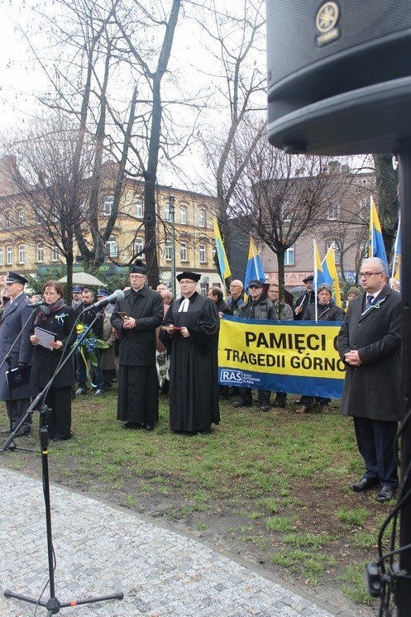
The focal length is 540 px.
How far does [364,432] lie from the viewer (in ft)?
16.7

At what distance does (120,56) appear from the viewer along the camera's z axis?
15350 mm

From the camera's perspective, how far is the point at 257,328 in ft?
29.0

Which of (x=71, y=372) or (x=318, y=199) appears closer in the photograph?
(x=71, y=372)

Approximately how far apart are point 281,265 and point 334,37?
1009 cm

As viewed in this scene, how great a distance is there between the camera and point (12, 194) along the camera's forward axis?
1357cm

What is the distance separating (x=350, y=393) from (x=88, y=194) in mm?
8912

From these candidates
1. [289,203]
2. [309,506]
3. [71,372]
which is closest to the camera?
[309,506]

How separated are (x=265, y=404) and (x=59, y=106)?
1066 cm

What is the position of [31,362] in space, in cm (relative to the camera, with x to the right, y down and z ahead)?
(-240, 75, 747)

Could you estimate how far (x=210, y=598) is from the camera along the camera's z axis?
3.13 m

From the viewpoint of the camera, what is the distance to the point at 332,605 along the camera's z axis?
121 inches

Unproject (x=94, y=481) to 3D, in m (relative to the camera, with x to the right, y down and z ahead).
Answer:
(-1.11, 1.74, 5.44)

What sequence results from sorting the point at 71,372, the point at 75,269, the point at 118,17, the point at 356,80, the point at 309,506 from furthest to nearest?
the point at 75,269 → the point at 118,17 → the point at 71,372 → the point at 309,506 → the point at 356,80

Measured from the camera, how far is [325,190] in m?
11.3

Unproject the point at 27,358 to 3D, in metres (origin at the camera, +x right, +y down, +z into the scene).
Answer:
(-2.41, 0.68, 7.37)

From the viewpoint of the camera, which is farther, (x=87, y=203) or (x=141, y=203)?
(x=141, y=203)

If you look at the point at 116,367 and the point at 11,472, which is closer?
the point at 11,472

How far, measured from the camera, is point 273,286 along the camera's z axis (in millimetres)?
10446

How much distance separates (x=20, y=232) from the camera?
16.2 metres

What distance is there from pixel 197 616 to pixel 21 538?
5.65ft

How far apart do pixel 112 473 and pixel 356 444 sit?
9.65ft

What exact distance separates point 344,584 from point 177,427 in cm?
424
